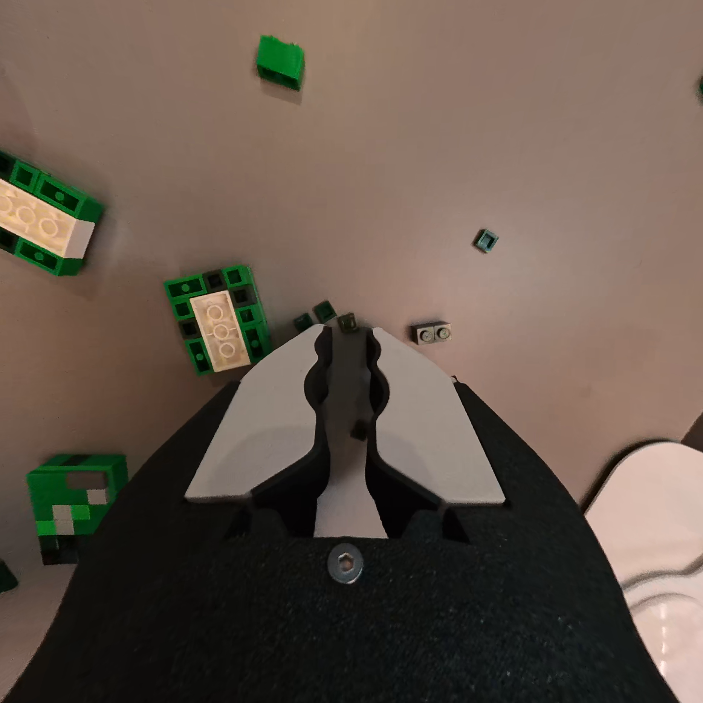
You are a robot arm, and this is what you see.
The estimated depth of pixel (621, 274) from the camera is 149 mm.
Pixel (252, 54) and pixel (688, 191) are 200 mm apart.
Measured point to point, pixel (40, 300) and pixel (469, 544) are 187 mm apart.
From the lens, pixel (469, 544) is about 55 mm away.
Measured from the camera, pixel (252, 54) is 120 mm away.
Relative to the camera, pixel (638, 56) sits at a depth of 129 mm.
The distance from the camera to pixel (688, 191) is 142 mm.
